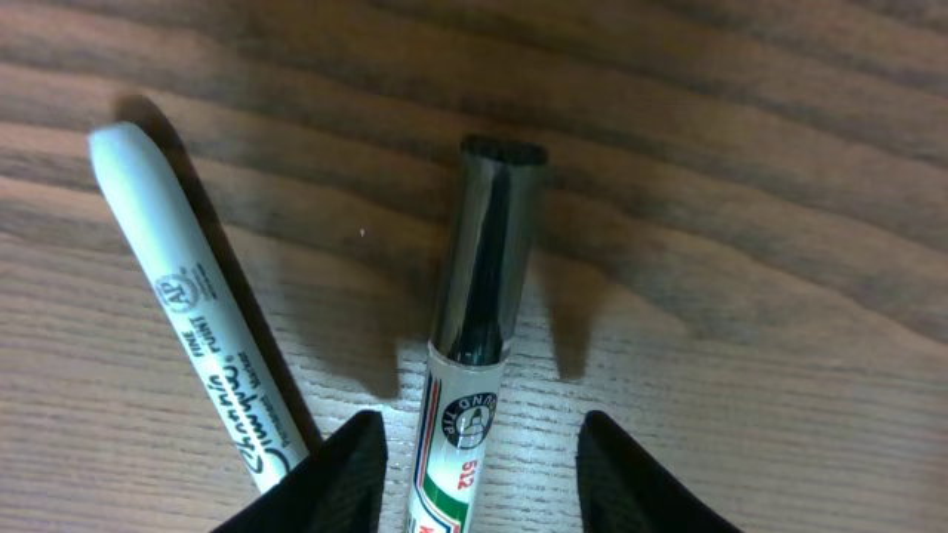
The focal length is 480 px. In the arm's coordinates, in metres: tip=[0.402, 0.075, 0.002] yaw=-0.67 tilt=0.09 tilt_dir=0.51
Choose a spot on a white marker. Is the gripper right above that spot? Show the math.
White marker: at (137, 178)
Going straight down, the gripper lands at: (472, 437)
Error right in the image ≈ -0.055 m
Error up in the image ≈ 0.051 m
Image right, in the arm's axes = (cos(yaw), sin(yaw)) = (cos(-0.67), sin(-0.67)) = (0.784, -0.621)
Image up, in the arm's axes = (-sin(yaw), cos(yaw)) = (0.621, 0.784)
Move = error right × image right + error up × image up = -0.055 × (0.784, -0.621) + 0.051 × (0.621, 0.784) = (-0.011, 0.074) m
Goal = tip + move = (0.402, 0.075) + (-0.011, 0.074) = (0.391, 0.149) m
Length of the move = √((-0.011)² + 0.074²) = 0.075 m
Lined up (within 0.02 m)? 0.075 ≥ 0.02, so no
